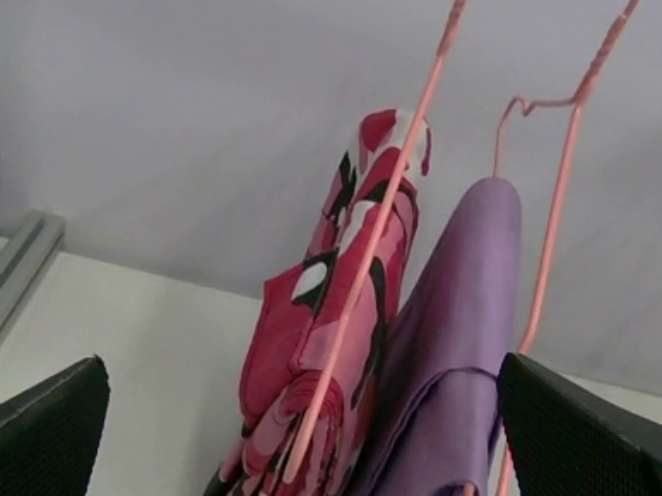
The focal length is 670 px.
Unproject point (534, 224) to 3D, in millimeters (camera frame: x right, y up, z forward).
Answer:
(227, 25, 758)

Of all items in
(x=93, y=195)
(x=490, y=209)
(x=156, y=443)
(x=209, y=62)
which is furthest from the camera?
(x=93, y=195)

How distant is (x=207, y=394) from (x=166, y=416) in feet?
0.173

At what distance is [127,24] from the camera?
65.2cm

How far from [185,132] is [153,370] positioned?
0.826 ft

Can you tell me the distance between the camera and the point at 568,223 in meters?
0.756

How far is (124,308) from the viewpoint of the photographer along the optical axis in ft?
2.404

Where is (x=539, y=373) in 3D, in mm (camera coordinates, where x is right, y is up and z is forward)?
(40, -24, 128)

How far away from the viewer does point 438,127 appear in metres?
0.700

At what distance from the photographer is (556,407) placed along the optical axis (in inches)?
4.55

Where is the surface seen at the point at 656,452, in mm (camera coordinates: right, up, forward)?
(44, -28, 89)

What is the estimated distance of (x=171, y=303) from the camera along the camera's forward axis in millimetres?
763

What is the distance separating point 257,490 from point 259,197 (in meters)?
0.415

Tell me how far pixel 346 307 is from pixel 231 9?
0.398 metres

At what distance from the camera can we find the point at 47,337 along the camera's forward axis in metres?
0.667

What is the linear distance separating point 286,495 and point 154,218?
1.540 ft

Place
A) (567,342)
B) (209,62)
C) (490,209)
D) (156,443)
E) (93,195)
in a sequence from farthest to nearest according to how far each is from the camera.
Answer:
(567,342)
(93,195)
(209,62)
(156,443)
(490,209)

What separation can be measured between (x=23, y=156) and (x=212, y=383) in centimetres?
33.1

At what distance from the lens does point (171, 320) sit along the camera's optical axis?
73.8 centimetres

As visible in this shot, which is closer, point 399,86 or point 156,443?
point 156,443

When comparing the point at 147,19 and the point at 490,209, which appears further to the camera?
the point at 147,19

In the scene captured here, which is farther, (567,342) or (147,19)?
(567,342)

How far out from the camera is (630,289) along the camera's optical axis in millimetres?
801
